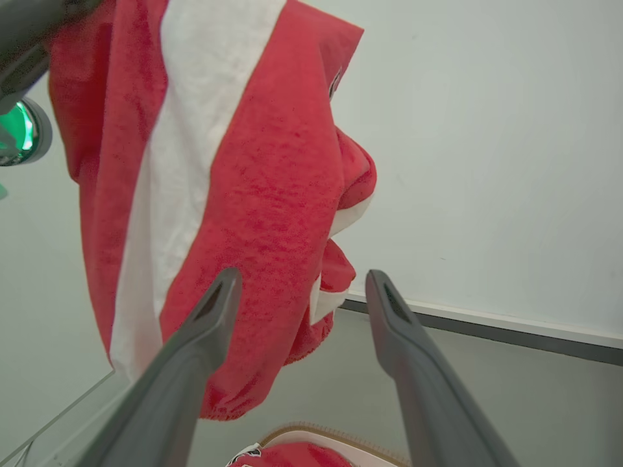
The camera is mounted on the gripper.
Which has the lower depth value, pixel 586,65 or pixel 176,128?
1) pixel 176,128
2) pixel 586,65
1)

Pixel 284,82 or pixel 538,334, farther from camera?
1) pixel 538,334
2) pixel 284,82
1)

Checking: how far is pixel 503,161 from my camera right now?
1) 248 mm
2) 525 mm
2)

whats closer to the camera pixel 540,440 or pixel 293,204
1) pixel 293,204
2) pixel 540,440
1)

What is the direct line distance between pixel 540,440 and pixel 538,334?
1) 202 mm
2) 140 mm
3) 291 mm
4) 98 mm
1)

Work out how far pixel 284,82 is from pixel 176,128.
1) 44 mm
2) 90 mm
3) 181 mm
1)

